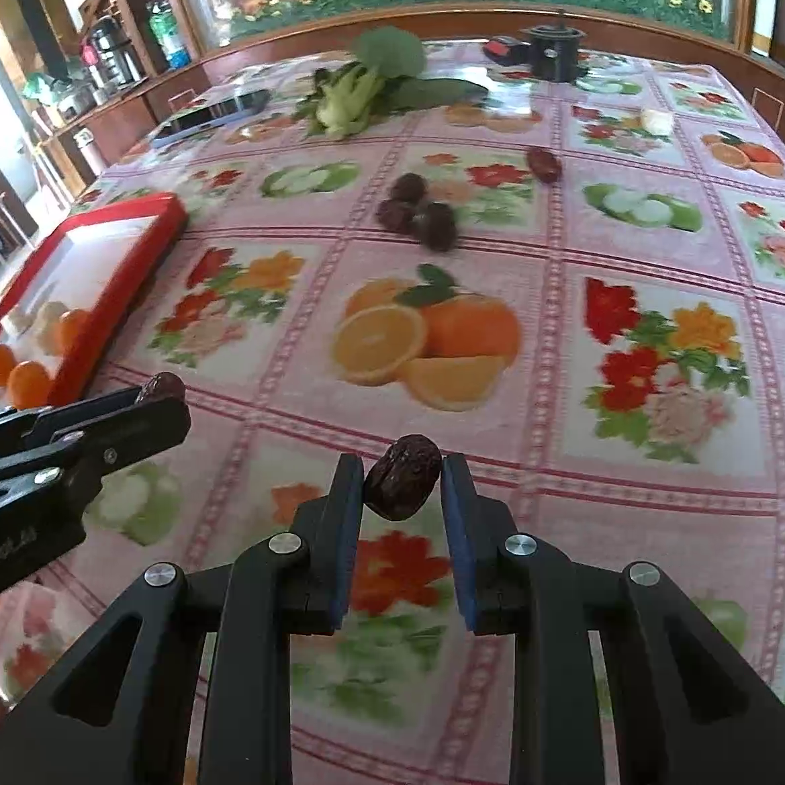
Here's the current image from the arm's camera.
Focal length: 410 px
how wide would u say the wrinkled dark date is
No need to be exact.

19 mm

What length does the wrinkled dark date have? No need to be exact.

27 mm

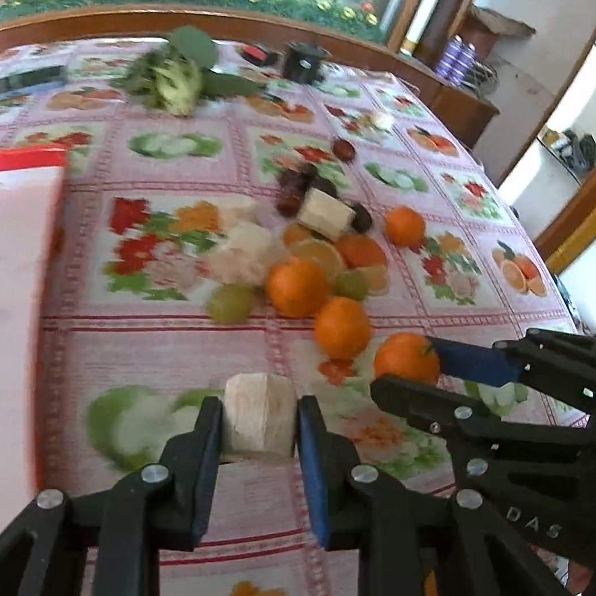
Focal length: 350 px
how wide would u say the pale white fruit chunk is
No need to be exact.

24 mm

